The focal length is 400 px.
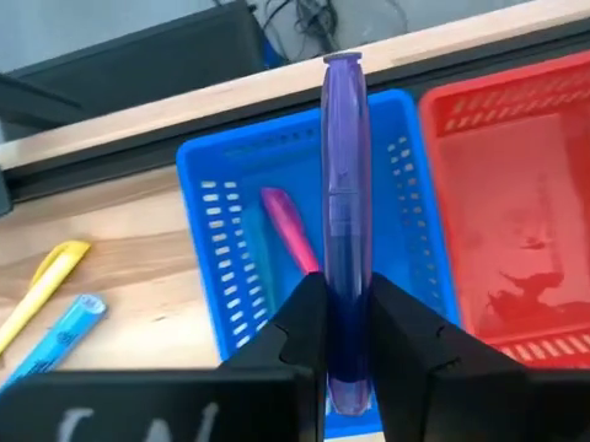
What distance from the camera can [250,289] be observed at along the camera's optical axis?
0.227 m

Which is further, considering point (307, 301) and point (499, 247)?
point (499, 247)

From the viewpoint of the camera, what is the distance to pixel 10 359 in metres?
0.280

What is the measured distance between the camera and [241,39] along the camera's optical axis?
1.874 feet

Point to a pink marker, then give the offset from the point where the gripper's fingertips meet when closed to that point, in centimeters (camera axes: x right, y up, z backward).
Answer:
[288,228], offset (-1.9, 1.5, -12.3)

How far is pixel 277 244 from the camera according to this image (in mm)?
240

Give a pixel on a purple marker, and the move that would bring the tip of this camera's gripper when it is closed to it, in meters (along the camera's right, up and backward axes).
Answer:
(343, 186), offset (-0.003, 0.028, 0.016)

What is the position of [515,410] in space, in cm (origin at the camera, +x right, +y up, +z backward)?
(2.3, -2.0, -3.9)

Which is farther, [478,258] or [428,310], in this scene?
[478,258]

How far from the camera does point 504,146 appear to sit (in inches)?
8.51

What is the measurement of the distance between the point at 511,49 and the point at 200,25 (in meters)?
0.484

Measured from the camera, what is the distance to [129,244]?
0.261 meters

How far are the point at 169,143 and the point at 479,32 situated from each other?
0.618ft

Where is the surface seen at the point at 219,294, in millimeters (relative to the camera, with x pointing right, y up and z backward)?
(-37, -36, -197)

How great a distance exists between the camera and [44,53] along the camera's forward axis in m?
1.201

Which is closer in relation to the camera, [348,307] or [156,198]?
[348,307]

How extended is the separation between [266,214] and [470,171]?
0.394ft

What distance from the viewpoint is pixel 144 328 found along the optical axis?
26.2cm

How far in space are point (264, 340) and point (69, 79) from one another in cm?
68.0
